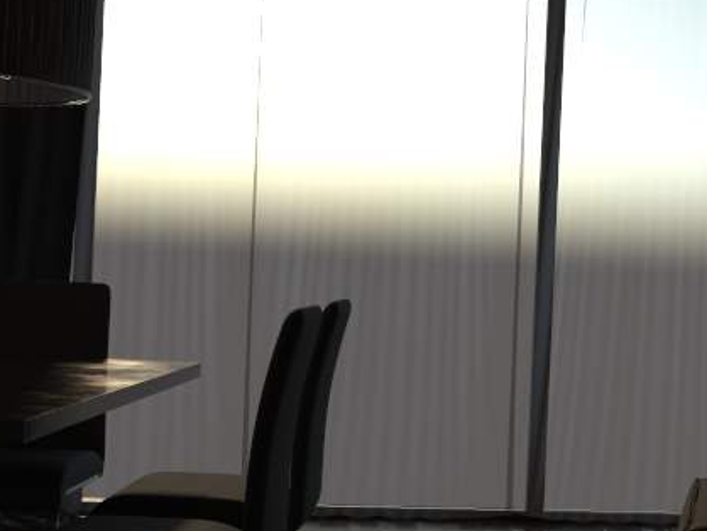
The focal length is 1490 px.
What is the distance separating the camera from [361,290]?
20.4ft

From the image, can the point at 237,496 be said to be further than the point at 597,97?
No

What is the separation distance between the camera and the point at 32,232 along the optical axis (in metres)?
6.01

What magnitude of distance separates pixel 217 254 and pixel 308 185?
1.54ft

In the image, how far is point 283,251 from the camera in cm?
620

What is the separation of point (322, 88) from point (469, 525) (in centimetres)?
190

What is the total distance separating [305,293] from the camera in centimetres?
623

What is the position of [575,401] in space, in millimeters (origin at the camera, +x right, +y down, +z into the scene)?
(939, 577, 6239)

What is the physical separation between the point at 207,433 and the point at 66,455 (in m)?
1.94

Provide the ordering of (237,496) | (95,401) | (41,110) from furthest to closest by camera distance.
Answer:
(41,110)
(237,496)
(95,401)

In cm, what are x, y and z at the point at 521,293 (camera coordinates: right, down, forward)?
(70, 12, 621)

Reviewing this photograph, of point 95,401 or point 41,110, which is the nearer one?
point 95,401

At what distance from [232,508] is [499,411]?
2.78 meters

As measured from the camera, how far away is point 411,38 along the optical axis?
6.21m

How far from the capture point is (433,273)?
623cm

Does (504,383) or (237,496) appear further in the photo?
(504,383)

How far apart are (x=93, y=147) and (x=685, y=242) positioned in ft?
8.14

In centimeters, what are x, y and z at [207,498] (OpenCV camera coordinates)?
(-34, 55, 359)

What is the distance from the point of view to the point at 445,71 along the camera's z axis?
6221 mm

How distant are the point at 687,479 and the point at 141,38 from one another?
2.91m

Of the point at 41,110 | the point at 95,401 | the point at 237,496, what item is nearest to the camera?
the point at 95,401

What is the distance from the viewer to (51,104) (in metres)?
3.78

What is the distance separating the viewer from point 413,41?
6.19 m
